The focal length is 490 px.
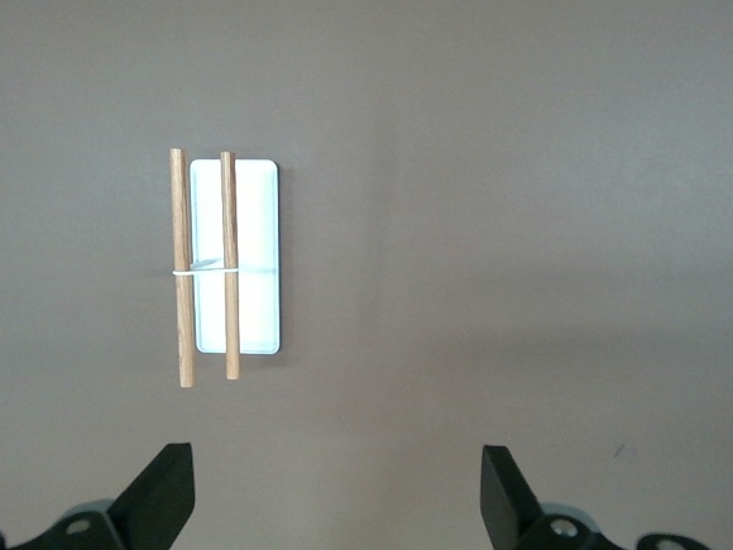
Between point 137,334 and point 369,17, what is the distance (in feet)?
1.595

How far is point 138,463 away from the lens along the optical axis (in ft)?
2.126

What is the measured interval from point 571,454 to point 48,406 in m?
0.694

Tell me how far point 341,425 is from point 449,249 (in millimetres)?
265

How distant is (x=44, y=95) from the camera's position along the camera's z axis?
60.1 cm

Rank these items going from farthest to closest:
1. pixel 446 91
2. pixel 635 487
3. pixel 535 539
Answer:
pixel 635 487 > pixel 446 91 > pixel 535 539

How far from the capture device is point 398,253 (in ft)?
1.995

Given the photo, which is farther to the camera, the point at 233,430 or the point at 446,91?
the point at 233,430

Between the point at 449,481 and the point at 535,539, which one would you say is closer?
the point at 535,539

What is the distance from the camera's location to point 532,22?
57.5 centimetres

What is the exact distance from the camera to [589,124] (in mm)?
585

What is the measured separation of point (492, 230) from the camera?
1.973ft

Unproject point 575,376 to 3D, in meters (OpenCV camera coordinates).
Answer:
(0.266, 0.129, 0.617)

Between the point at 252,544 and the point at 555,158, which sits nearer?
the point at 555,158

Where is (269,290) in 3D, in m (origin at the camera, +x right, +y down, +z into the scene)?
(-0.120, 0.019, 0.612)

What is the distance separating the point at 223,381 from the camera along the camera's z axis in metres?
0.633

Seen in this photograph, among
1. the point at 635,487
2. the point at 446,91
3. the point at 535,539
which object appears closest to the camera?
the point at 535,539

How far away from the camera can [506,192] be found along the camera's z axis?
59.6 cm

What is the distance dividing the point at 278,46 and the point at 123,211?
27.9cm

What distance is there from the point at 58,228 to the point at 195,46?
11.19 inches

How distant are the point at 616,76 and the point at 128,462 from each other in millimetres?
786

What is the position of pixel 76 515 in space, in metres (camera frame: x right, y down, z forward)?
(-0.066, 0.055, 0.109)

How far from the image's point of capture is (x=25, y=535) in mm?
664
